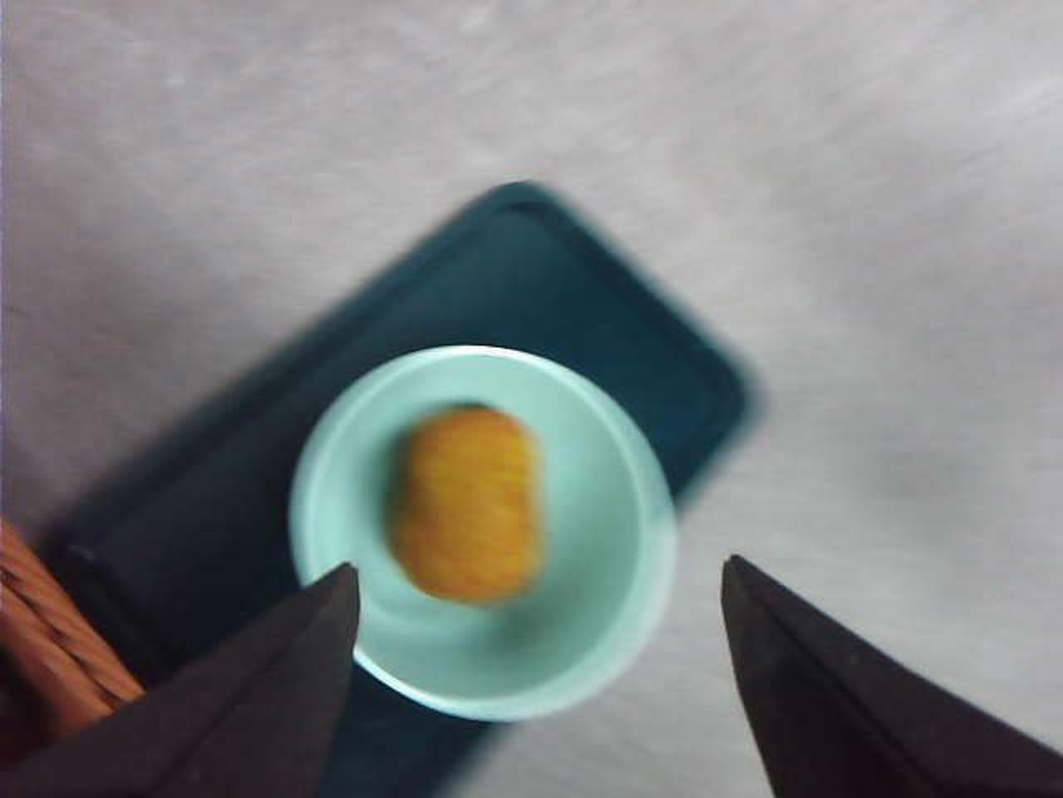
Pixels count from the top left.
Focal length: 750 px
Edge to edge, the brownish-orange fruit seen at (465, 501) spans 5.6 centimetres.
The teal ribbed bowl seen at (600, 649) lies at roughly 25.6 centimetres from the camera.
